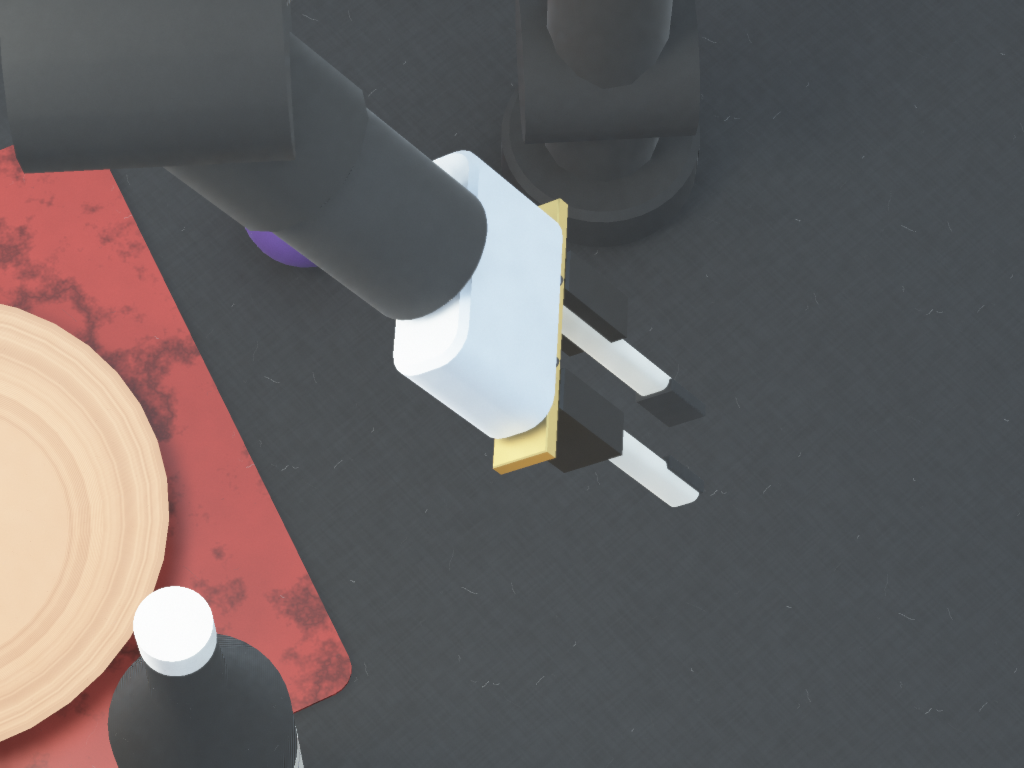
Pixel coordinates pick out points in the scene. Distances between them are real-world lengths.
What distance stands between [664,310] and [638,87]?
0.461 feet

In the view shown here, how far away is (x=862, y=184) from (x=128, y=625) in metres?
0.444

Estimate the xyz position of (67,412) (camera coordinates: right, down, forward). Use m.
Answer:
(-0.220, 0.014, 1.469)

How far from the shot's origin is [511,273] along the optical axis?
1.027 metres

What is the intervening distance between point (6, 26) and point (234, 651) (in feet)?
1.273

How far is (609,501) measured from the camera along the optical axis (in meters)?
1.466

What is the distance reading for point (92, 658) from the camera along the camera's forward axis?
140.6 centimetres

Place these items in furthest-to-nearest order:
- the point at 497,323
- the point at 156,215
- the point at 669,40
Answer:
the point at 156,215 > the point at 669,40 > the point at 497,323

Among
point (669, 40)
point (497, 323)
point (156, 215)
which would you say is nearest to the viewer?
point (497, 323)

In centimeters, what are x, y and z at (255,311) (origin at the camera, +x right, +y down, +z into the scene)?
(-13.0, -3.7, 150.8)

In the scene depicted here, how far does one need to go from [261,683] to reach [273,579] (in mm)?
242

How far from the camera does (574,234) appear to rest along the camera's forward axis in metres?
1.512

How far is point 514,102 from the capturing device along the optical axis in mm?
1520

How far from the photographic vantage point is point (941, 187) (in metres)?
1.541

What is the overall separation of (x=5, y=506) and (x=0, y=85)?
0.796 ft

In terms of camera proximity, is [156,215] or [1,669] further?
[156,215]

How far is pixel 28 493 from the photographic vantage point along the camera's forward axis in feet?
4.788

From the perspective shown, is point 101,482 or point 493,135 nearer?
point 101,482

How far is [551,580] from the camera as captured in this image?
1449mm

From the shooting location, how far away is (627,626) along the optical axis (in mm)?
1439

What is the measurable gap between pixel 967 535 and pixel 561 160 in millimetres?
276

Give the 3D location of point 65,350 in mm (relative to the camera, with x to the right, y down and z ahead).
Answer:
(-221, -17, 1472)
